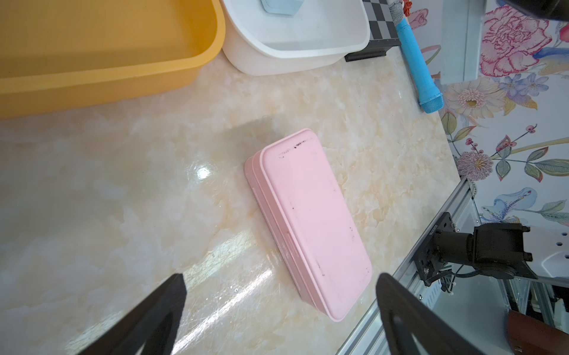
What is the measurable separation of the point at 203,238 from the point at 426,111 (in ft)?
1.963

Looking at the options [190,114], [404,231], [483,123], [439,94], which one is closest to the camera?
[190,114]

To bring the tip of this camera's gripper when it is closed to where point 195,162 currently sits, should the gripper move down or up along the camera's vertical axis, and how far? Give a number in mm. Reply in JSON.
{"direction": "up", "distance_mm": 62}

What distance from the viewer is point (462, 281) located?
499mm

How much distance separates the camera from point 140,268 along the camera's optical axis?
184mm

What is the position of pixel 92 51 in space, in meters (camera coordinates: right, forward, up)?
(-0.177, 0.185, 0.107)

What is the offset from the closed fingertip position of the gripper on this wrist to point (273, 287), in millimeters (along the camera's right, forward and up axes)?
(-11, 153, -83)

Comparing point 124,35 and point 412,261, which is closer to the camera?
point 124,35

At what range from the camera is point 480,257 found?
36.4cm

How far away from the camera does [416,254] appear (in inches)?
16.37

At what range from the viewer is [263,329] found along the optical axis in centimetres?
23.4

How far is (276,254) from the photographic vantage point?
25.7 cm

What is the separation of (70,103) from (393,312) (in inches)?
9.79

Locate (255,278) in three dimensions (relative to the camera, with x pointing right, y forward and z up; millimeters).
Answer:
(-32, 238, -118)

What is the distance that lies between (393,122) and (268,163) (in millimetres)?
375

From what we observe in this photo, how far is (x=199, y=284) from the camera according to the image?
0.207m

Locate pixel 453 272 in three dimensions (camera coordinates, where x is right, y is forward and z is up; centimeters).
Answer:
(41.9, 48.6, -22.7)

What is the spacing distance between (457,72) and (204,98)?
0.250 metres

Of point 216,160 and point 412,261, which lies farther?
point 412,261

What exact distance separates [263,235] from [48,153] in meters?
0.210

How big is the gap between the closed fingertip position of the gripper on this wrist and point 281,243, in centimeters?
14.5

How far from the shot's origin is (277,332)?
243 mm

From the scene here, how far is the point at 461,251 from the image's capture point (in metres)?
0.400

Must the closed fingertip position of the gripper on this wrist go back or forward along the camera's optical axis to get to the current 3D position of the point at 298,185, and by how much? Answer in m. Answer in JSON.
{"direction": "forward", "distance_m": 0.120}

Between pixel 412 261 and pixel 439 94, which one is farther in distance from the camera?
pixel 439 94

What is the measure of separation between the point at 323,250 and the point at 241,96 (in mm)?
205

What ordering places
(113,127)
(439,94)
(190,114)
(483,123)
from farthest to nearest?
1. (483,123)
2. (439,94)
3. (190,114)
4. (113,127)
